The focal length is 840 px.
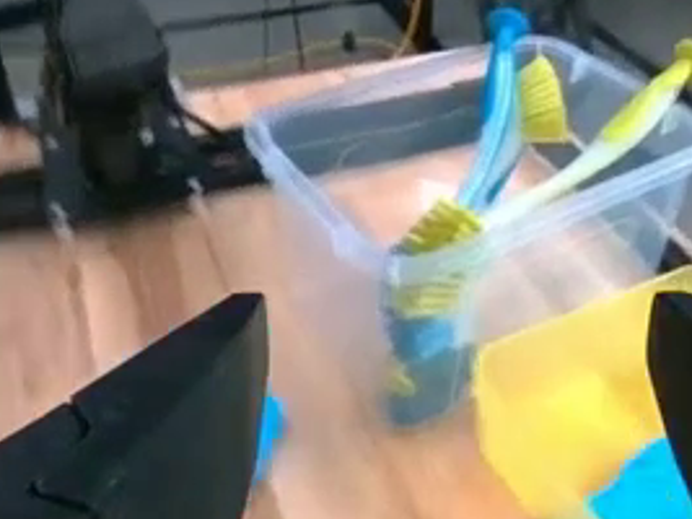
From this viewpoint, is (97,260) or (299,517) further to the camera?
(97,260)

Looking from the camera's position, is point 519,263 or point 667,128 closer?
point 519,263

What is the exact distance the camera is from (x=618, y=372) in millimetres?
548

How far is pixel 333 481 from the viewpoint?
496mm

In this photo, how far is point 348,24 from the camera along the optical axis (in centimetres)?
291.3

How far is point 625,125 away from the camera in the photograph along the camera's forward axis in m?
0.507

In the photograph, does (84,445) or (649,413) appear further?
(649,413)

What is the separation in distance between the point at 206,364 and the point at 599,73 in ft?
1.775

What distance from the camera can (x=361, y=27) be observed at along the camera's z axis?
9.479 feet

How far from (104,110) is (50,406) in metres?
0.233

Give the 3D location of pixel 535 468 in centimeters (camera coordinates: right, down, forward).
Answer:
(9.9, 10.7, 44.4)

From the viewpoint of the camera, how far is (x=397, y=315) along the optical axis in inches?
18.20

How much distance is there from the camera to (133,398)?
0.253 feet

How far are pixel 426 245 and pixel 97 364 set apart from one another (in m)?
0.252

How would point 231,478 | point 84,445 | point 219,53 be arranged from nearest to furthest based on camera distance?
point 84,445 < point 231,478 < point 219,53

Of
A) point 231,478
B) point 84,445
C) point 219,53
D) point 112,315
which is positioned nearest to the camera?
point 84,445

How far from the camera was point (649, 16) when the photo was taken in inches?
116.49

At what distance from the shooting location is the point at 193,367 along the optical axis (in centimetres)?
8.4

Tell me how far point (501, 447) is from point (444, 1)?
9.058 ft

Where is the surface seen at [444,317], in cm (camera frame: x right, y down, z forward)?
(5.5, 3.1, 46.5)

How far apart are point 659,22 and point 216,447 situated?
10.423ft

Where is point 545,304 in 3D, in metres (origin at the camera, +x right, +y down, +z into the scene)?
(0.121, 0.027, 0.508)

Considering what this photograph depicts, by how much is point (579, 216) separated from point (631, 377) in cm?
15.5
